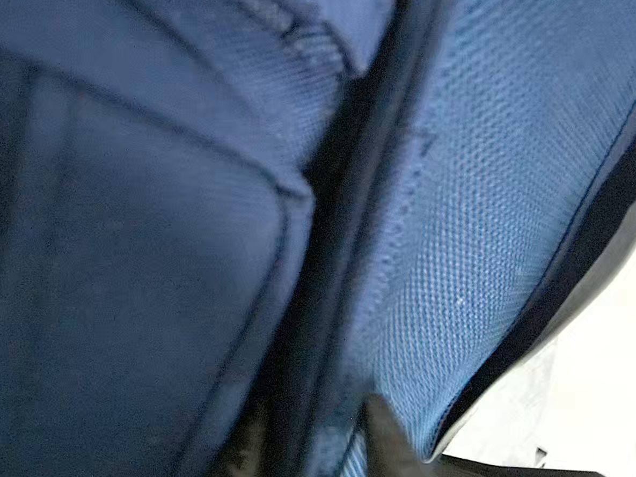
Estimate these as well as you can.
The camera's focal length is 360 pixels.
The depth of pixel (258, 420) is 0.084 m.
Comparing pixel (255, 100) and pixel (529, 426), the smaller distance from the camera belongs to pixel (255, 100).
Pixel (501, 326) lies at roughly 0.146 m from the camera.
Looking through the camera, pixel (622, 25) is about 0.101 m away.
